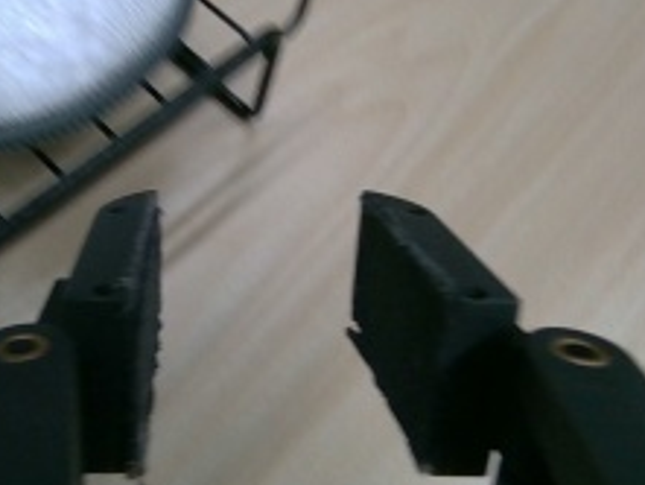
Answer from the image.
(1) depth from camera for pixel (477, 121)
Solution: I'd say 23.2 centimetres.
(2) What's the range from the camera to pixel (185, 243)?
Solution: 18.3 centimetres from the camera.
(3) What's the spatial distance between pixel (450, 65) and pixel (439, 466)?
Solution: The distance is about 18.5 centimetres.
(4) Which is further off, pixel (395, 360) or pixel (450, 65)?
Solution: I'd go with pixel (450, 65).
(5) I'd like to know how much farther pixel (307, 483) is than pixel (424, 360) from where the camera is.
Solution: My estimate is 8.1 centimetres.
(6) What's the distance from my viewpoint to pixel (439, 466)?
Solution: Somewhere near 8.5 centimetres.
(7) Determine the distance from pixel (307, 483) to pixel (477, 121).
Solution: ~13.6 centimetres
